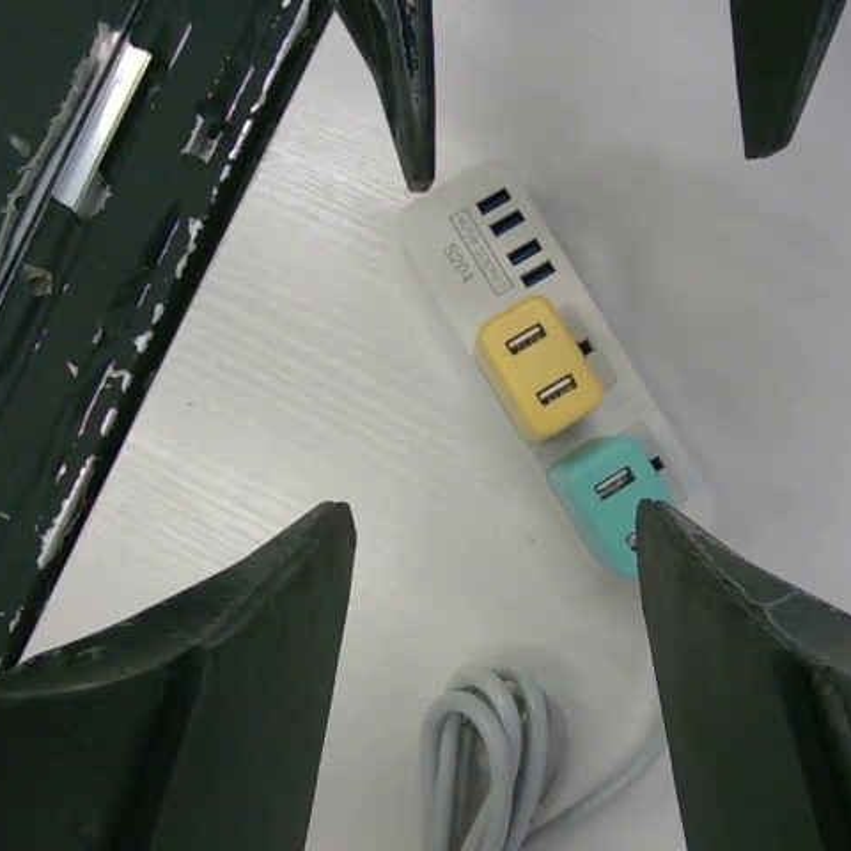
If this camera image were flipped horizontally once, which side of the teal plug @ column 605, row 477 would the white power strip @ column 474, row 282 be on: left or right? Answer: right
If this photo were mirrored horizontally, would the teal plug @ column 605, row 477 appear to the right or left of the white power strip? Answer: left
